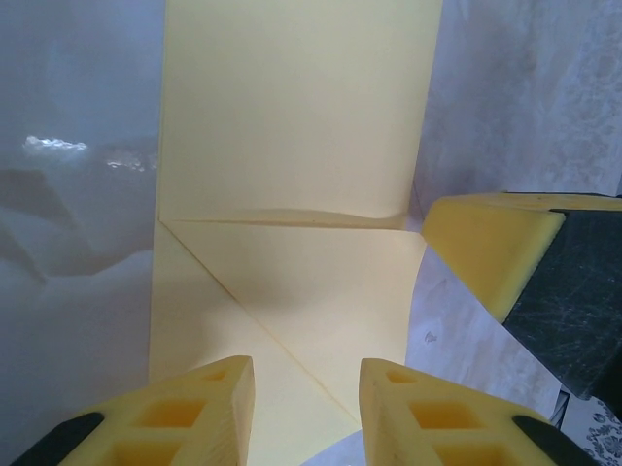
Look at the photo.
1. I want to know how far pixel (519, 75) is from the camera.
19.4 cm
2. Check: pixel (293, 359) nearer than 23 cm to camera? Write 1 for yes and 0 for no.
1
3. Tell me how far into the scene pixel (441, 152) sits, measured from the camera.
15.7 cm
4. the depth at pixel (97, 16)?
6.6 cm
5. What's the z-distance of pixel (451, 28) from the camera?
14.2 cm
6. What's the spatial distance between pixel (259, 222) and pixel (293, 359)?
5.0 cm
